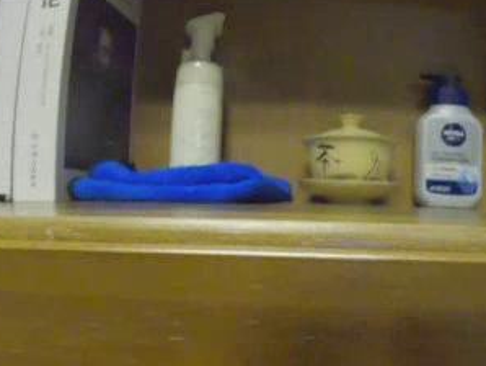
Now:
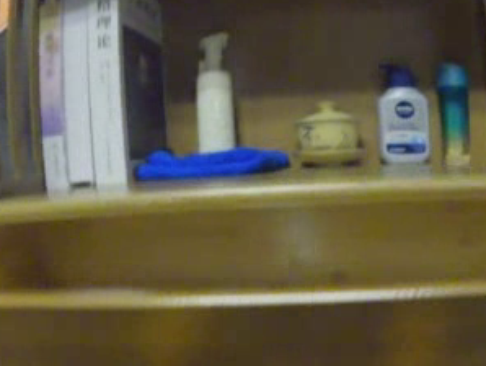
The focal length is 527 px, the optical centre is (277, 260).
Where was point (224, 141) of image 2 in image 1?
[204, 154]
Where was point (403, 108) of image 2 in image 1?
[451, 133]
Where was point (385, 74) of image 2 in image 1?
[429, 87]
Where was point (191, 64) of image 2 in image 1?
[173, 53]
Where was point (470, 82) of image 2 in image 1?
out of view
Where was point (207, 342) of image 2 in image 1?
moved
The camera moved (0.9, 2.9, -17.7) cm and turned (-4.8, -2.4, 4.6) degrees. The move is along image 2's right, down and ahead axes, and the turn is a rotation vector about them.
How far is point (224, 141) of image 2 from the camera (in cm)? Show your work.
In image 1: (204, 154)
Lens distortion: too large to triangulate
Estimated depth ≈ 60.7 cm
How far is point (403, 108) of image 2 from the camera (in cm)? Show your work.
In image 1: (451, 133)
Lens distortion: too large to triangulate
Estimated depth ≈ 59.1 cm
